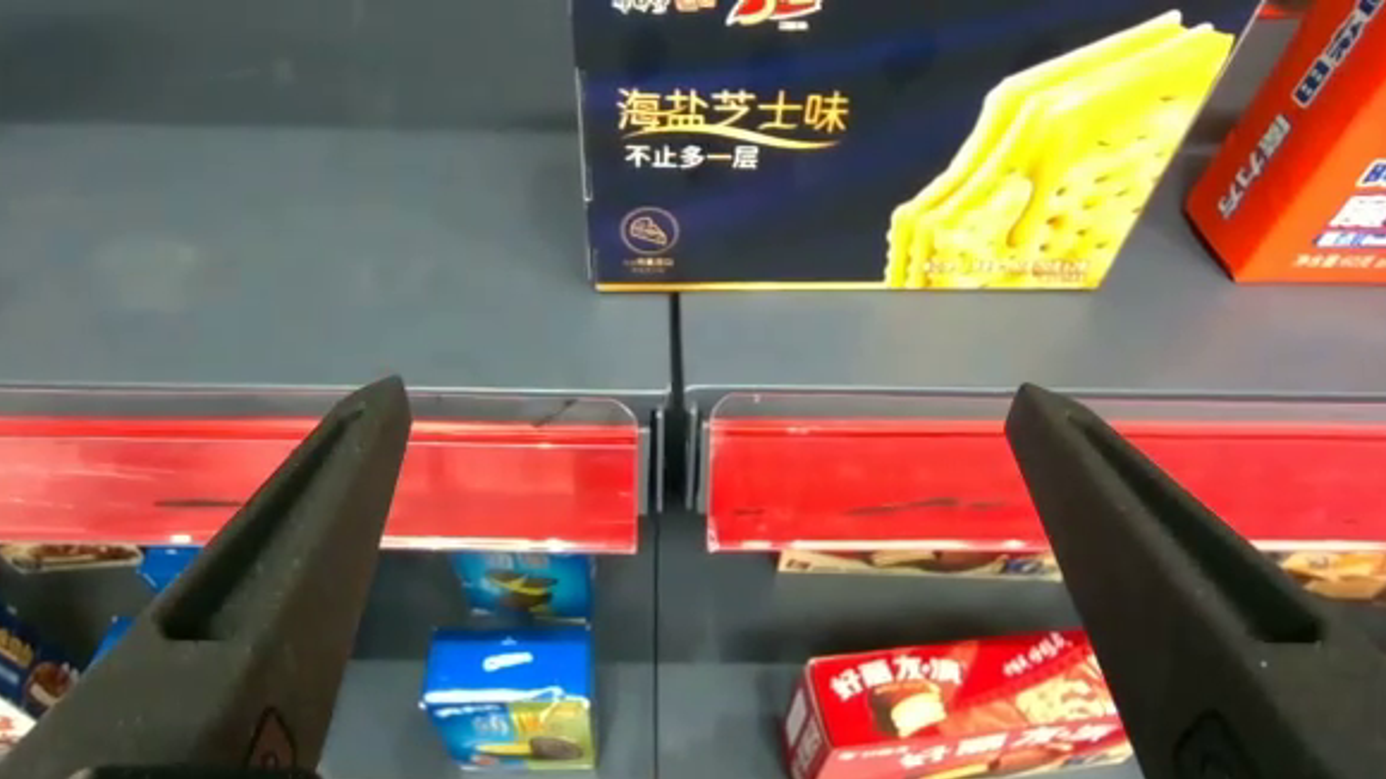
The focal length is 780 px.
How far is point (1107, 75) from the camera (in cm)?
19.0
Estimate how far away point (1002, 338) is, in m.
0.226
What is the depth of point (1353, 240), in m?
0.227
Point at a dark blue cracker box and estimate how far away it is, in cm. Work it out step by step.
Position in the image: (510, 677)
Opposite edges: (421, 697), (591, 697)
Size in pixels = 591 - 421 = 170 px
Real size ≈ 9.6 cm
Depth = focal length · real size / size in pixels = 780 · 9.6 / 170 = 44.0 cm
